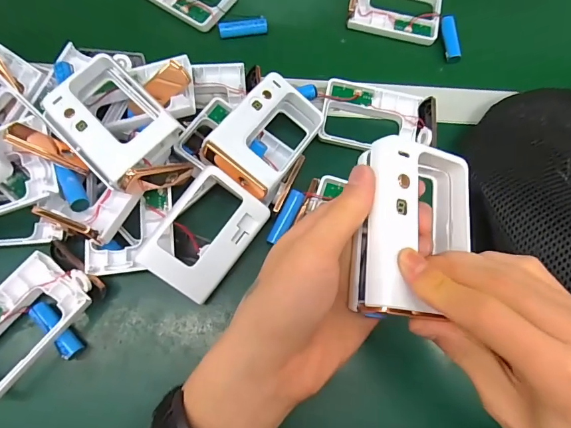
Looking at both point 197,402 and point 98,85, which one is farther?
point 98,85

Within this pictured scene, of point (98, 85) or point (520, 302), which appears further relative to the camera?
point (98, 85)

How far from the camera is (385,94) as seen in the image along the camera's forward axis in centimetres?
38.1

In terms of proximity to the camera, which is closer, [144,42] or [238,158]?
[238,158]

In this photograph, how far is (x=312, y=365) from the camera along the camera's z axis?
20.4 cm

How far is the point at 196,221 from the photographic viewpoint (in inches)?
14.05

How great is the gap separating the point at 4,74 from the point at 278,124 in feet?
0.778

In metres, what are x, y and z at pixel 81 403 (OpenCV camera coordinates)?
(-0.155, 0.144, 0.297)

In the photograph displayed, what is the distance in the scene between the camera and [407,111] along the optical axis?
382 millimetres

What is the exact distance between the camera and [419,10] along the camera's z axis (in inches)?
16.89

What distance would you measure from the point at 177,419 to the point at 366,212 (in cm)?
14.9

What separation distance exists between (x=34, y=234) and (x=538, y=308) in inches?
13.89

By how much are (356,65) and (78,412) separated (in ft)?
1.410

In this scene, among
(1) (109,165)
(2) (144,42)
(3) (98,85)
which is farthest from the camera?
(2) (144,42)

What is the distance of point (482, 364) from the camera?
199mm

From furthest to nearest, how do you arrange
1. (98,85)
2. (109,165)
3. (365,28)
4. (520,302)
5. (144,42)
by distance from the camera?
(144,42) → (365,28) → (98,85) → (109,165) → (520,302)

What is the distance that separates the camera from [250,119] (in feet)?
1.040

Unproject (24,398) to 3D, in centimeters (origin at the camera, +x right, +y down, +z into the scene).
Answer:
(-19.4, 13.7, 29.1)

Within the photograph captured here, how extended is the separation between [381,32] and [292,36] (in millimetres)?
102

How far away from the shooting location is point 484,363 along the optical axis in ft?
0.651

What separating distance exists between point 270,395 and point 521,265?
0.148 m

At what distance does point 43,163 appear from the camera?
0.987 ft

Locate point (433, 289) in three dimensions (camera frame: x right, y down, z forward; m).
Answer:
(0.071, 0.036, 0.186)
